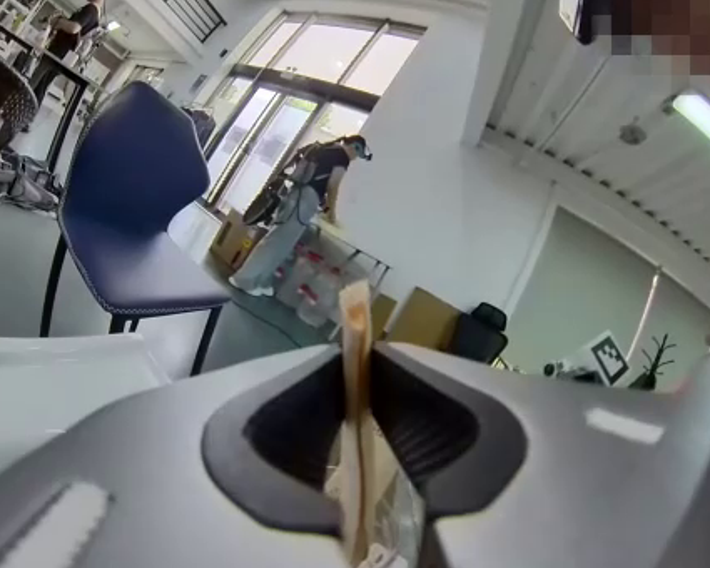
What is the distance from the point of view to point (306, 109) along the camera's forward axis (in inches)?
126.24

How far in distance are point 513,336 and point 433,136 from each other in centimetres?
236.6

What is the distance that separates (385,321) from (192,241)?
6.779ft

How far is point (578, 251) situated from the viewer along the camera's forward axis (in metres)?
2.254

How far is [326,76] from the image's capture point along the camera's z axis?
10.256 feet

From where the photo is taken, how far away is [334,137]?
3079mm

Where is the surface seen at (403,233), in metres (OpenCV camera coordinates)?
(0.515, -0.527, 2.604)

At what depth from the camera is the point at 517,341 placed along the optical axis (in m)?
2.424

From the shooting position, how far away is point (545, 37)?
3.121 feet

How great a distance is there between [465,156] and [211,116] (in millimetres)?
3955

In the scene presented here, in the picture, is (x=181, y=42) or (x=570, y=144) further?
(x=181, y=42)

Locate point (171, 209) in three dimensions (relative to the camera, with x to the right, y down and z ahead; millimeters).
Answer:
(-610, -219, 700)

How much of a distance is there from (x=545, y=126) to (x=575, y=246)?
52.69 inches

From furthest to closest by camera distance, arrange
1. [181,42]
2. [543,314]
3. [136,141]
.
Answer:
[181,42]
[543,314]
[136,141]

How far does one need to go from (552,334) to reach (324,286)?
2.395m

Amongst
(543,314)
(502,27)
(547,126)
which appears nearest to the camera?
(502,27)

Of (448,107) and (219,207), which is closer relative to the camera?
(448,107)

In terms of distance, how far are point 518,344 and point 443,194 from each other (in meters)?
1.775

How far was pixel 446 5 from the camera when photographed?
228.8cm

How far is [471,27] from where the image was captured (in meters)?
2.268

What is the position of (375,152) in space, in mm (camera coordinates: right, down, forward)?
(241, -1508, 2656)

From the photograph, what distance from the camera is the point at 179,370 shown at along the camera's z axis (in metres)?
0.928

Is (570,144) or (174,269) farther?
(570,144)
